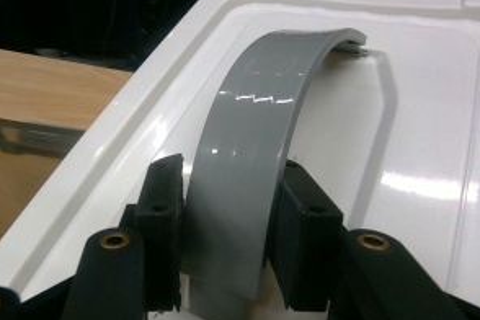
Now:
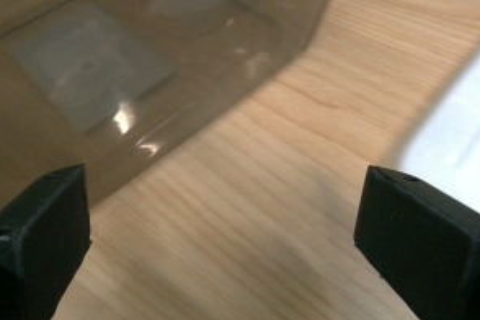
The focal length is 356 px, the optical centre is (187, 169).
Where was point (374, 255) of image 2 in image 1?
on the gripper
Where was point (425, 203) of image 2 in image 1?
on the gripper
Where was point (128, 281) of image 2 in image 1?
out of view
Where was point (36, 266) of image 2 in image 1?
on the gripper
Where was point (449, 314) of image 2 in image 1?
on the gripper
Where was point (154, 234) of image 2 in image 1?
out of view
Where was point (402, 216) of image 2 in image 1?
on the gripper
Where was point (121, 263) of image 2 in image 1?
out of view
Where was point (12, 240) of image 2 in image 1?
on the gripper
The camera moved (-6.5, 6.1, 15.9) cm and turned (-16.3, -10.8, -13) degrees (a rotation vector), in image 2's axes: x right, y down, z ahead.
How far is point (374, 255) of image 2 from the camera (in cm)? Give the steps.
Match in image 1: it moves with the camera, so can't triangulate
Estimated depth: about 8.6 cm
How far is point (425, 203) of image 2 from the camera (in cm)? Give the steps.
Match in image 1: it moves with the camera, so can't triangulate
Estimated depth: about 7.1 cm
